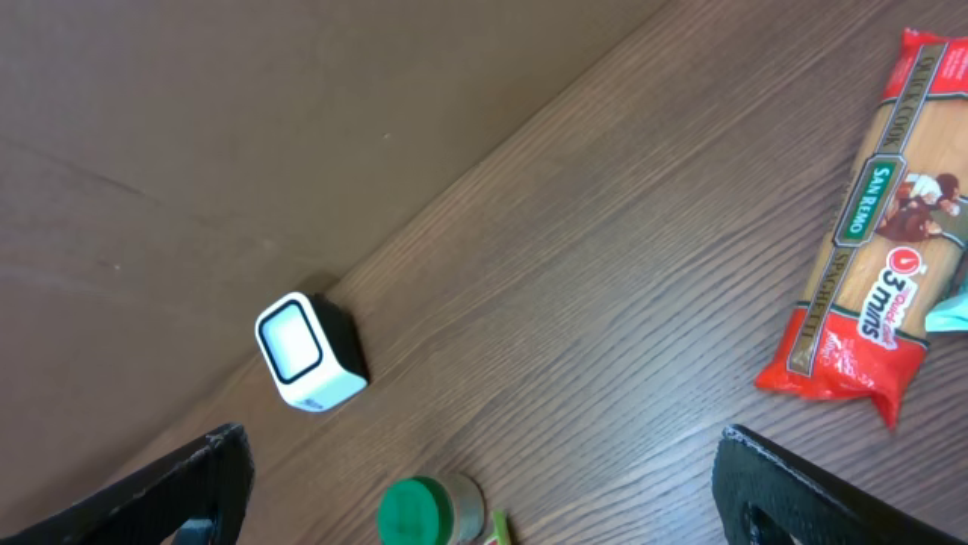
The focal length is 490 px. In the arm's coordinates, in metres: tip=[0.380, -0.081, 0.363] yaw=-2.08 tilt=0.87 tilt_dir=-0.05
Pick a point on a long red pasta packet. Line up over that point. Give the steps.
Long red pasta packet: pixel (852, 350)
Spot straight below the gripper: (689, 442)
Error right in the image ≈ 0.116 m
Error up in the image ≈ 0.060 m
Image right, in the arm's axes = (cos(yaw), sin(yaw)) = (cos(-2.08), sin(-2.08)) = (-0.487, -0.873)
Image up, in the arm's axes = (-sin(yaw), cos(yaw)) = (0.873, -0.487)
Move = error right * image right + error up * image up = 0.116 * (-0.487, -0.873) + 0.060 * (0.873, -0.487) = (-0.004, -0.130) m
New position = tip + move = (0.380, -0.081) + (-0.004, -0.130) = (0.376, -0.211) m
Distance to move = sqrt((-0.004)^2 + (-0.130)^2) = 0.130 m
Lined up already (within 0.02 m)? 0.130 >= 0.02, so no
